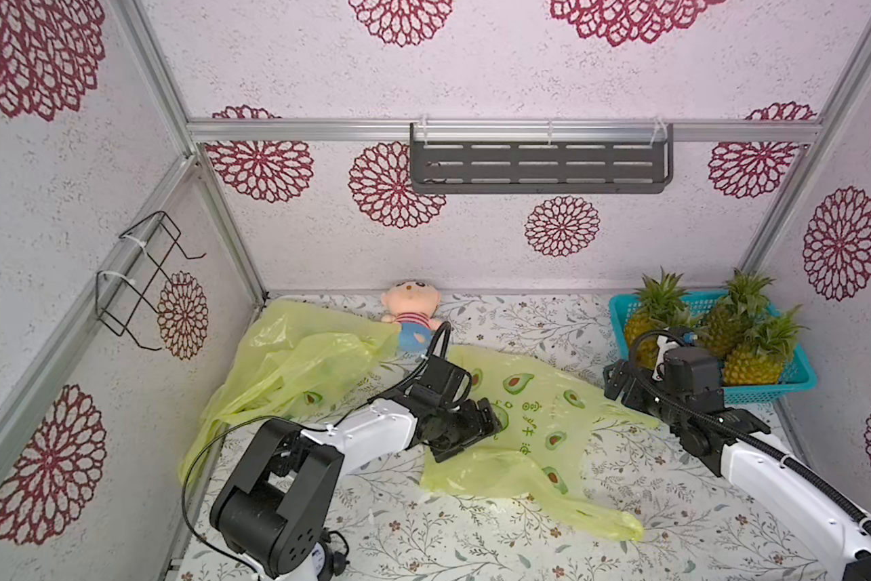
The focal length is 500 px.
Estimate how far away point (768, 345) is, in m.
0.912
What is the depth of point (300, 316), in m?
1.070
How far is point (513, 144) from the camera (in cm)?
95.6
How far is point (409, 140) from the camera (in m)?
0.911
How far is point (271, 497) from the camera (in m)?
0.501
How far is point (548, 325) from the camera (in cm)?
118.5
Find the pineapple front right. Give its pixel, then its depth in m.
(760, 359), 0.952 m
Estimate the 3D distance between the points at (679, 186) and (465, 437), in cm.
70.1
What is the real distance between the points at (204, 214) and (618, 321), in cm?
89.4
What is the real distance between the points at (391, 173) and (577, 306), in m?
0.524
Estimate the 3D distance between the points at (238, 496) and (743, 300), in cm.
92.3
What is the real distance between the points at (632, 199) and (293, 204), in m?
0.732
